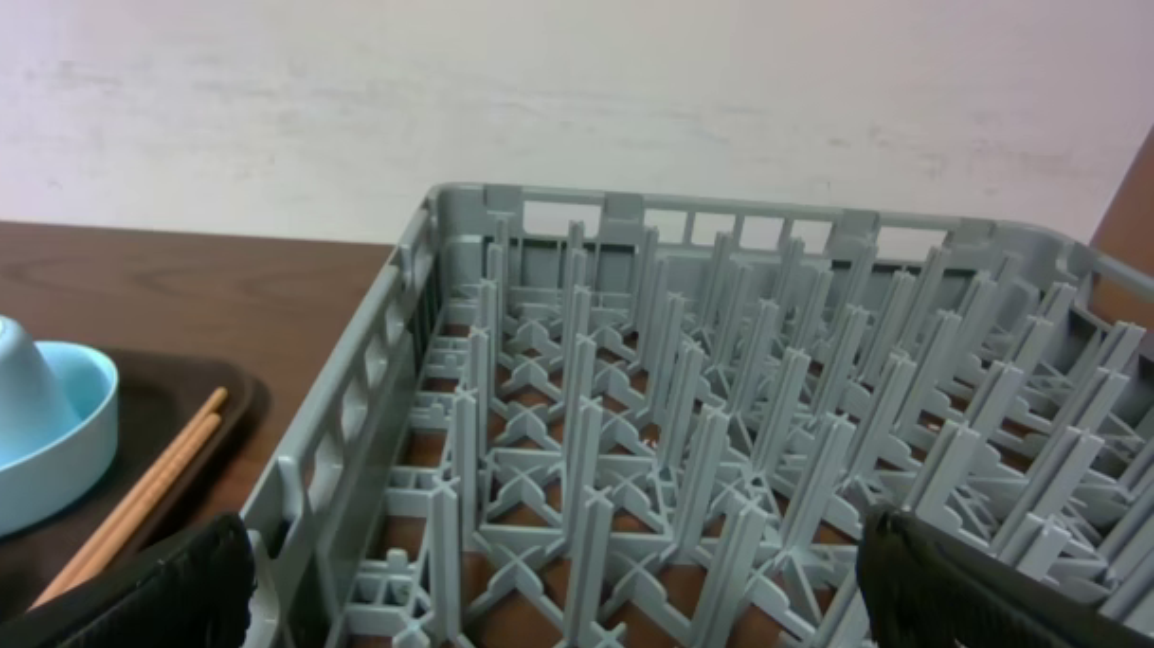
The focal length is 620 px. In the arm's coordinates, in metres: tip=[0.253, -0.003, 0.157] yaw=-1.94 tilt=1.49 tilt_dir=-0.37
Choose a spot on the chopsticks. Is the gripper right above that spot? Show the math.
Chopsticks: at (141, 503)
Spot straight below the gripper: below the picture
Offset right in the picture: about -0.193 m
Offset up in the picture: about 0.155 m
Picture right, in the arm's axes = (cos(yaw), sin(yaw)) = (cos(-1.94), sin(-1.94)) = (-0.361, -0.933)
Picture up, in the arm's axes = (-sin(yaw), cos(yaw)) = (0.933, -0.361)
Move = offset right * picture right + offset up * picture up = -0.193 * (-0.361, -0.933) + 0.155 * (0.933, -0.361) = (0.214, 0.124) m
Target = tip + move = (0.253, -0.003) + (0.214, 0.124) = (0.467, 0.121) m
Distance to move = sqrt(0.214^2 + 0.124^2) = 0.247 m
Lined up (within 0.02 m)? 0.247 >= 0.02, so no
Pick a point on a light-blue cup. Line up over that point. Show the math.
Light-blue cup: at (10, 427)
Spot straight below the gripper: below the picture
Offset right in the picture: about -0.236 m
Offset up in the picture: about 0.151 m
Picture right, in the arm's axes = (cos(yaw), sin(yaw)) = (cos(-1.94), sin(-1.94)) = (-0.361, -0.933)
Picture up, in the arm's axes = (-sin(yaw), cos(yaw)) = (0.933, -0.361)
Move = offset right * picture right + offset up * picture up = -0.236 * (-0.361, -0.933) + 0.151 * (0.933, -0.361) = (0.226, 0.166) m
Target = tip + move = (0.253, -0.003) + (0.226, 0.166) = (0.479, 0.163) m
Distance to move = sqrt(0.226^2 + 0.166^2) = 0.280 m
Lined up already (within 0.02 m)? 0.280 >= 0.02, so no
